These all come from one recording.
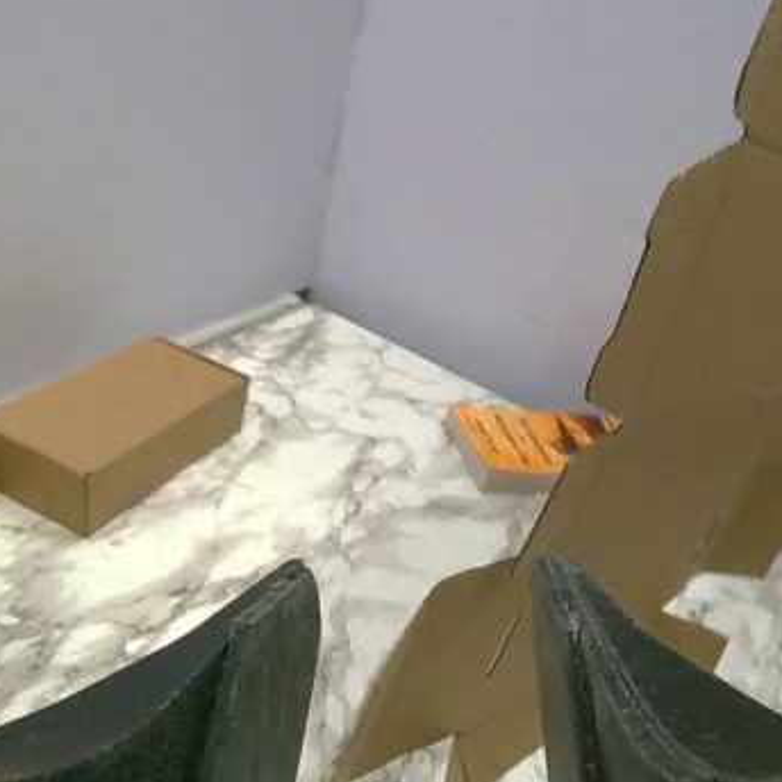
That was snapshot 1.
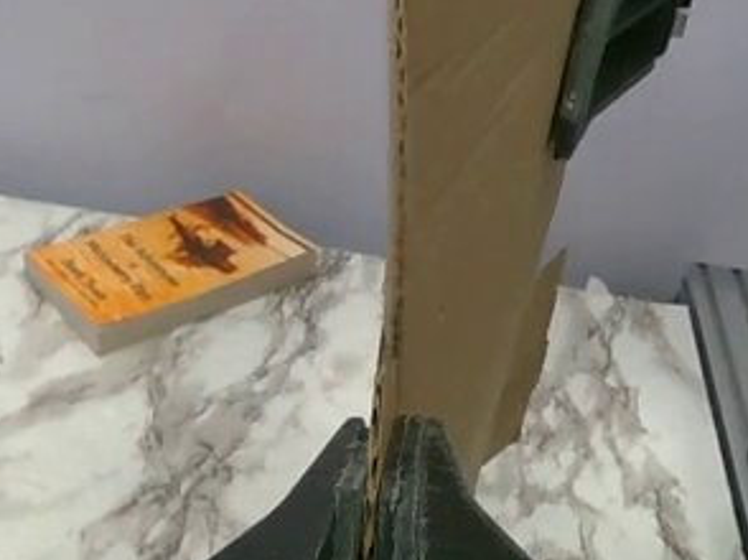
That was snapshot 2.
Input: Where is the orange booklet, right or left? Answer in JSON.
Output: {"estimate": "left"}
